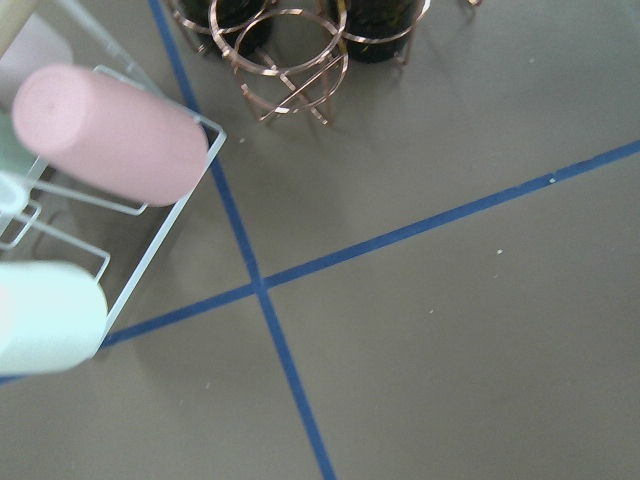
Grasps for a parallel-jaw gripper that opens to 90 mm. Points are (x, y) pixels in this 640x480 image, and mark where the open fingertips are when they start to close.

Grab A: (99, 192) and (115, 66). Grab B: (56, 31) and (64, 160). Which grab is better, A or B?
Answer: A

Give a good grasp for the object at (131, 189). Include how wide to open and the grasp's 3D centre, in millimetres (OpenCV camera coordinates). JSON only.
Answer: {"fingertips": [[99, 194], [103, 64]], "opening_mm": 80, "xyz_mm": [-129, -68, 275]}

